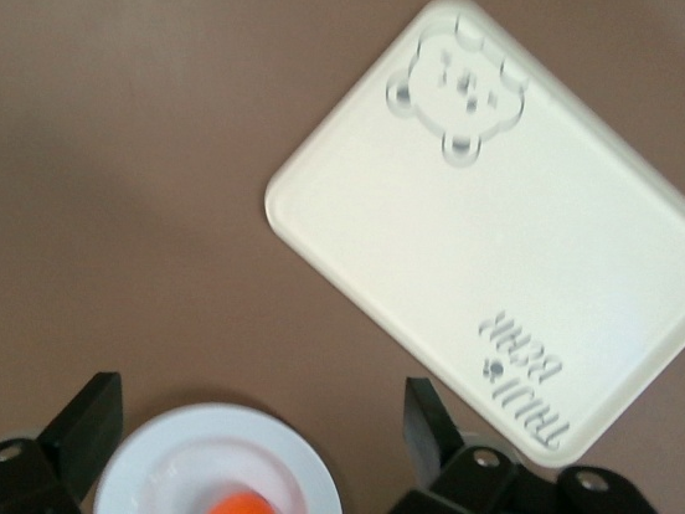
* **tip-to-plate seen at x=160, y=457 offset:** left 11.3 centimetres, then down 17.8 centimetres, then forward 25.9 centimetres
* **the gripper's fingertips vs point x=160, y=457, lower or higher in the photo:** higher
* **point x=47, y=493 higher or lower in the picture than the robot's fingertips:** lower
